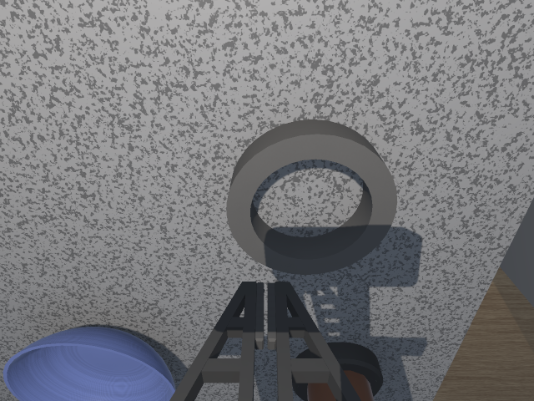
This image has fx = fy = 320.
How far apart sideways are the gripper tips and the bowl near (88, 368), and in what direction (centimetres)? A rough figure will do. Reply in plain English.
Measured sideways from the fingers, the position of the bowl near (88, 368) is 18 cm to the left.
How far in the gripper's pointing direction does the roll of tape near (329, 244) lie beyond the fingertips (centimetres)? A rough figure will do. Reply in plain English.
The roll of tape near (329, 244) lies ahead of the gripper tips, along the gripper axis, by 11 cm.
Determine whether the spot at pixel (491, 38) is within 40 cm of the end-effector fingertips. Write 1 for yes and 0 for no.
1
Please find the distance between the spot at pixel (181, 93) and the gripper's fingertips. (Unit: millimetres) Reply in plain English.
Measured at the fingertips, my distance to the spot at pixel (181, 93) is 132 mm.
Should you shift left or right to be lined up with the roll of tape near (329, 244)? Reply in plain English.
Relative to the gripper, the roll of tape near (329, 244) is on the right.
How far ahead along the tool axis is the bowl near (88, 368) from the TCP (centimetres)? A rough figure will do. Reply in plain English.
Moving straight along its axis, the tool tip reaches the level of the bowl near (88, 368) after 11 cm.
